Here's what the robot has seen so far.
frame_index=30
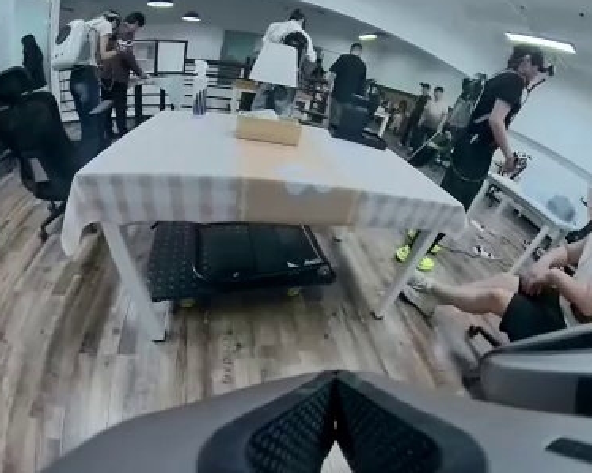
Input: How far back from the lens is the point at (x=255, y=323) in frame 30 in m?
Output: That's 1.102 m.
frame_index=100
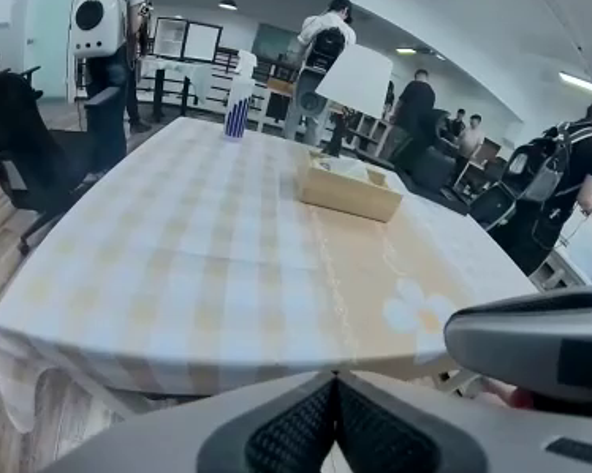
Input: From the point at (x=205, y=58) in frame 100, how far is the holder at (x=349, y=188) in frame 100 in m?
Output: 3.166 m
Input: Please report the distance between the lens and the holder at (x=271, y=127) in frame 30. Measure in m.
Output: It's 0.844 m away.
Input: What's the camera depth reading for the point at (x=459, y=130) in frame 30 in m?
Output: 1.137 m, roughly.
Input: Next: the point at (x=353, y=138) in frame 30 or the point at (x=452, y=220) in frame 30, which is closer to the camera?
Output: It looks like the point at (x=452, y=220) in frame 30 is nearer.
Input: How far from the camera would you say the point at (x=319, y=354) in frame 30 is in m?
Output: It's about 1.014 m away.
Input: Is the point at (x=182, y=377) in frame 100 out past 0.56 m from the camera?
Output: No
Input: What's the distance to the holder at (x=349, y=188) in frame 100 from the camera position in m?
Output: Roughly 0.499 m.
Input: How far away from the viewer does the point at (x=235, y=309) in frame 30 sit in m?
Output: I'd estimate 1.147 m.
